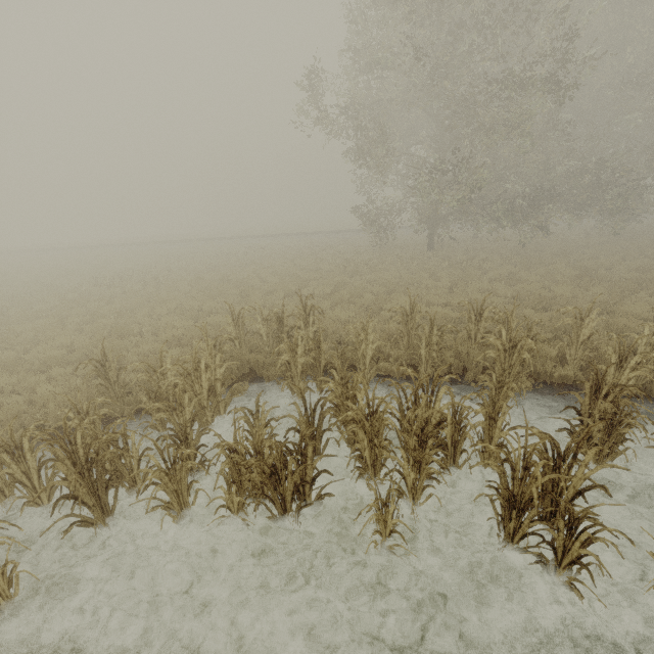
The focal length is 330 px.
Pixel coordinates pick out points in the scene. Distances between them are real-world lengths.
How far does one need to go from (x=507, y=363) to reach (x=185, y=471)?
5604 mm

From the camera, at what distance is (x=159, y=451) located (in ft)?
13.8

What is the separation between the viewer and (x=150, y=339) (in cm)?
1001

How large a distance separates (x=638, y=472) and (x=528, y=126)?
13611 mm

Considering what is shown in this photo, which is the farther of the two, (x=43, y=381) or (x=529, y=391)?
(x=43, y=381)

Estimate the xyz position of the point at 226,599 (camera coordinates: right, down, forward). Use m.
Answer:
(-1.24, 3.35, 4.02)

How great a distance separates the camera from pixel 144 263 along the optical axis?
78.9 ft

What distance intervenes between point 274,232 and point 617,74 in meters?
34.9

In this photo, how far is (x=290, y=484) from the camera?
433 cm

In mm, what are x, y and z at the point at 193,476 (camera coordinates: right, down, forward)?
(-2219, 2491, 5441)

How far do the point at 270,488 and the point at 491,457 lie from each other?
334 centimetres

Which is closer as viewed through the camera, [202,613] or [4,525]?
[202,613]

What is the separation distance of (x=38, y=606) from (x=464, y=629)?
5.03m

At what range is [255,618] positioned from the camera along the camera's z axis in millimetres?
3836

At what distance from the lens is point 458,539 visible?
176 inches

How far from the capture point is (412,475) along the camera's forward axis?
414cm

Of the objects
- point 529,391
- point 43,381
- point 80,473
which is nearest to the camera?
point 80,473

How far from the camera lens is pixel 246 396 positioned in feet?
24.5

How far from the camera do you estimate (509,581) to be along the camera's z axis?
3967 mm

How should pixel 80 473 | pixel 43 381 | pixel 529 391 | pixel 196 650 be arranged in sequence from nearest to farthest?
pixel 196 650 → pixel 80 473 → pixel 529 391 → pixel 43 381

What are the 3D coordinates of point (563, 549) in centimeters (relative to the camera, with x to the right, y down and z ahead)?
(259, 244, 358)

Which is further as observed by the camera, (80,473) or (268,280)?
(268,280)

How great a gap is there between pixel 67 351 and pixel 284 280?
883 cm
